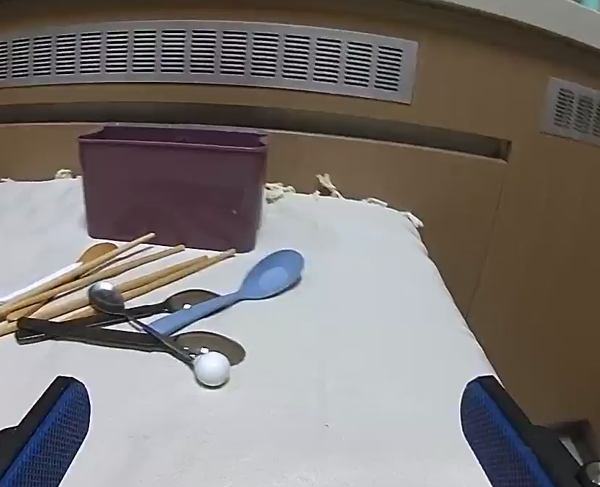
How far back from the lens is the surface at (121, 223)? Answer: 418 mm
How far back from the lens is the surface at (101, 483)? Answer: 181 mm
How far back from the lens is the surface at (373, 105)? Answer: 525 mm
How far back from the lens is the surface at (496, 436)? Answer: 88 mm
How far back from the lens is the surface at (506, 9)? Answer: 445 mm
